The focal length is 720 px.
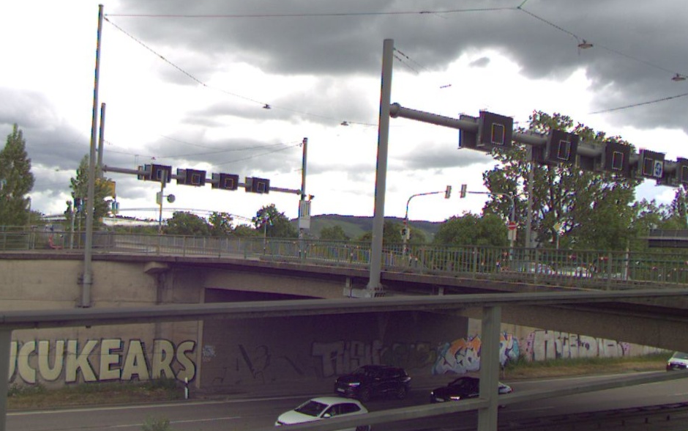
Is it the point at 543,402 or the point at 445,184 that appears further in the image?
the point at 445,184

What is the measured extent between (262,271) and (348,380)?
874 centimetres

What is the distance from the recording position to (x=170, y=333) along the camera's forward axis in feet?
120

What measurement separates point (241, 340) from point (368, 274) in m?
15.6

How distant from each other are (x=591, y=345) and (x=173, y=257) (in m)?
41.3

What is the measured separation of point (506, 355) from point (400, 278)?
31298 millimetres

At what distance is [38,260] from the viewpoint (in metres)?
32.1

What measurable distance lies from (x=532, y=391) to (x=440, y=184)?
70.0 ft

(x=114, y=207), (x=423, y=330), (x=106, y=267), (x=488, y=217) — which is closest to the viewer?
(x=106, y=267)

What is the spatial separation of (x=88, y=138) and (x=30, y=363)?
10.7 metres

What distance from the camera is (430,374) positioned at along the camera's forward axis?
47057mm

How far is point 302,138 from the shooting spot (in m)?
65.0

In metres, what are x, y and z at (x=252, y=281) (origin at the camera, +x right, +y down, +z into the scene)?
(-4.34, 2.98, 33.94)

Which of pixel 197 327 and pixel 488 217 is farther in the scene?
pixel 488 217

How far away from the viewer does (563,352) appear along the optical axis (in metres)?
59.5

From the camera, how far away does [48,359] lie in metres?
32.4

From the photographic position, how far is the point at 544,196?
8502cm

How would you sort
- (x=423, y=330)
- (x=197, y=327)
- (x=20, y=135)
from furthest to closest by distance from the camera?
(x=423, y=330) > (x=20, y=135) > (x=197, y=327)

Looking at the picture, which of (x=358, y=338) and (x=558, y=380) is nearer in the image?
(x=358, y=338)

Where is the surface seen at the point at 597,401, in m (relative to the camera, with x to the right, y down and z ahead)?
(13.25, 9.56, 41.40)

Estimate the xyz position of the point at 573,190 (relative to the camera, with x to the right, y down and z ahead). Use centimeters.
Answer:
(2452, -248, 8501)

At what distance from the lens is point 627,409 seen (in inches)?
1425

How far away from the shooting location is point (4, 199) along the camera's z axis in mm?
40914
